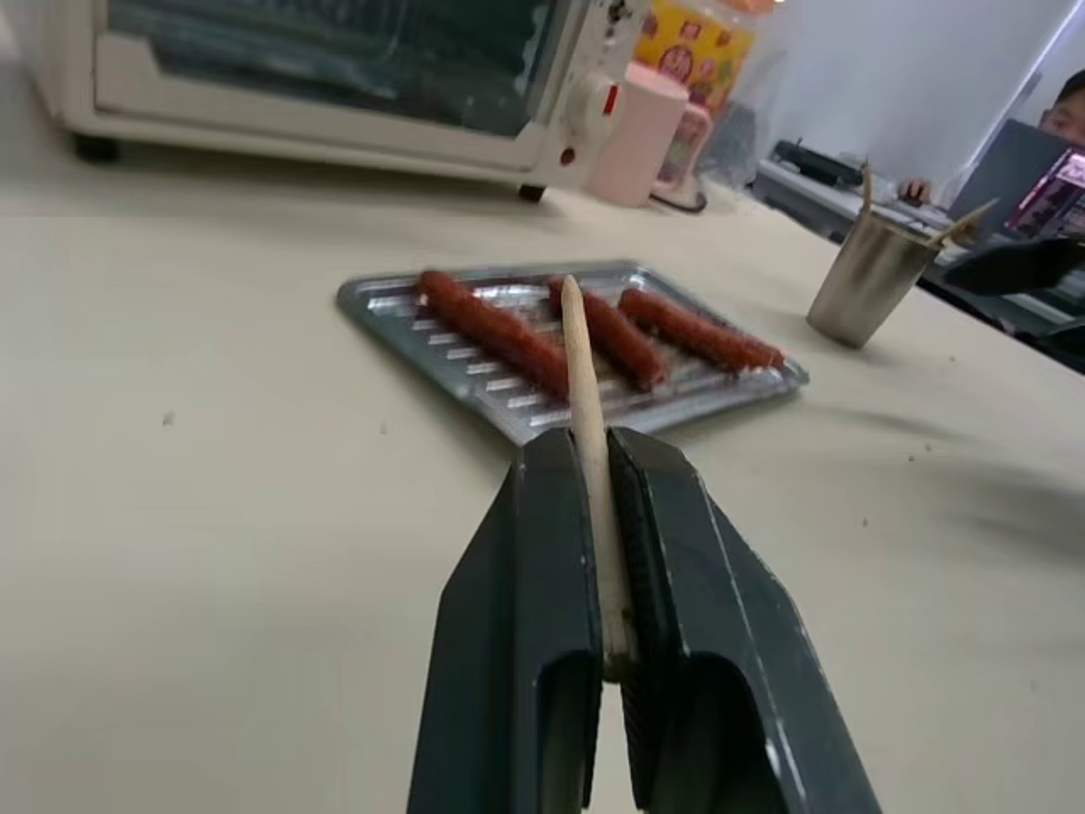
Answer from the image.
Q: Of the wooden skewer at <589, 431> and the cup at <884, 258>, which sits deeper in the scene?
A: cup
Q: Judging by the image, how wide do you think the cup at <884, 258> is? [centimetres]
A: 5.5
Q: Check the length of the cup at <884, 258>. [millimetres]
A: 88
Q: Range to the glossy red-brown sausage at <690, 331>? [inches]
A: 14.6
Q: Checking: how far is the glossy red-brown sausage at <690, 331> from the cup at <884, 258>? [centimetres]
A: 19.5
